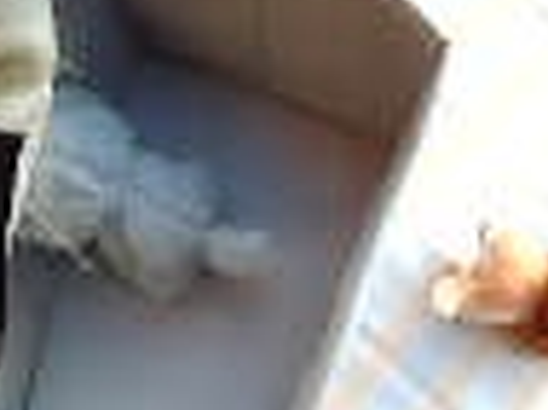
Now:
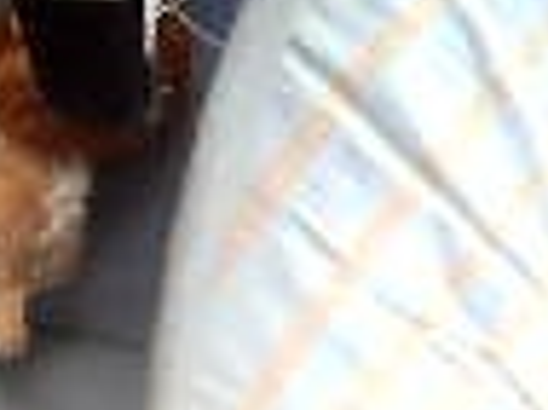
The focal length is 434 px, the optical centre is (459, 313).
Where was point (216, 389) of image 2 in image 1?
out of view
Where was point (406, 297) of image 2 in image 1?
out of view
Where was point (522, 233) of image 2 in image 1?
out of view
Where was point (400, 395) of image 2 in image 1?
out of view
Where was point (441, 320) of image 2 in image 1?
out of view
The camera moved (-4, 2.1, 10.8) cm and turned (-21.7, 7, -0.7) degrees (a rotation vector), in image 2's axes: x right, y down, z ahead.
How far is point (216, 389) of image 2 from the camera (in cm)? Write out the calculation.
Match in image 1: out of view, so can't triangulate
Depth by eye ≈ 25.0 cm
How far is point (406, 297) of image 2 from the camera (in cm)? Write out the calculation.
Match in image 1: out of view, so can't triangulate
Depth by eye ≈ 28.0 cm
